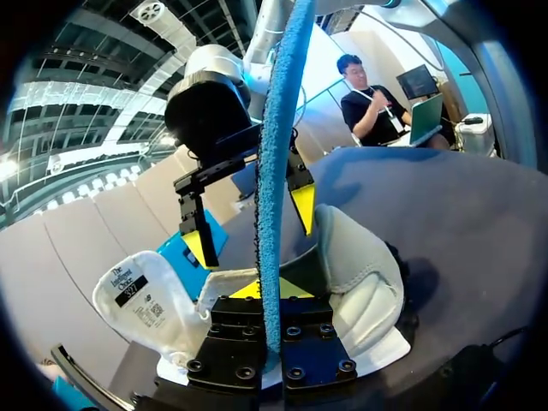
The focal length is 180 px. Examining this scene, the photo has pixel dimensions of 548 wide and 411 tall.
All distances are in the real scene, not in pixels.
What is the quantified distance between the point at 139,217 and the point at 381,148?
250.9 centimetres

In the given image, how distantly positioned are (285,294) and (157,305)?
0.110 meters

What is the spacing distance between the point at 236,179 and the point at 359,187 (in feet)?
4.690

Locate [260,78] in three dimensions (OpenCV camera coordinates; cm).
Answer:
(-2.0, -22.5, 25.1)

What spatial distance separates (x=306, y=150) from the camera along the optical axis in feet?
6.699

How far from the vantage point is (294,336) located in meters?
0.062

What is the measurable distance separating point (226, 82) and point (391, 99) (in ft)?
5.079

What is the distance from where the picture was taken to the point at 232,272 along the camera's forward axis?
0.133 m

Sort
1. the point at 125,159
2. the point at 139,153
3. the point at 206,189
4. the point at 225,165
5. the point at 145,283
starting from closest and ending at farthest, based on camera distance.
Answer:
the point at 145,283
the point at 225,165
the point at 206,189
the point at 125,159
the point at 139,153

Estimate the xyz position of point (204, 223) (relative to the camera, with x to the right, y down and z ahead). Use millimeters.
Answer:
(-64, 13, 162)

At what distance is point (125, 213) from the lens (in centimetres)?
170.5

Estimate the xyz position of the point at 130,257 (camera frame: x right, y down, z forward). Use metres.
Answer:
(-0.120, 0.040, 0.115)

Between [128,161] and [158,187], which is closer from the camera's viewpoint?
[158,187]

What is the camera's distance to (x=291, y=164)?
146mm

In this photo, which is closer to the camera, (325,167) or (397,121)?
(325,167)

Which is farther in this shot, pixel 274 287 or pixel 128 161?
pixel 128 161

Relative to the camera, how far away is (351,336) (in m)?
0.075

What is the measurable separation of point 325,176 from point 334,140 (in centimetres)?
154.8

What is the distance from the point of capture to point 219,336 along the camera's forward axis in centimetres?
6.4

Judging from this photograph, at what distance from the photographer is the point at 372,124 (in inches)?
39.00

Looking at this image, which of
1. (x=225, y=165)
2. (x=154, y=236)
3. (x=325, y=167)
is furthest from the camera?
(x=154, y=236)

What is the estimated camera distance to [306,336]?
2.48 inches

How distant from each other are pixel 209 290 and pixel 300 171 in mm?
120
